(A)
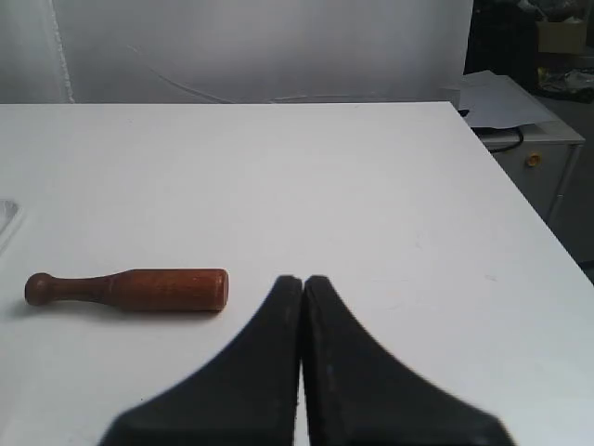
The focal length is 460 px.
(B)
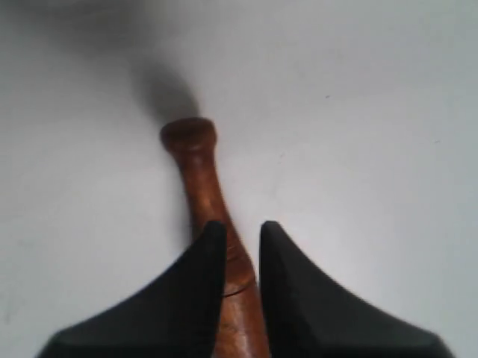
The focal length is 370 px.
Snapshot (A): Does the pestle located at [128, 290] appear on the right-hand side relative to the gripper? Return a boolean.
False
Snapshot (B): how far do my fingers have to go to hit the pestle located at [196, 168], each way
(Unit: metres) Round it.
I'd say 0.02 m left, 0.02 m up and 0.04 m forward.
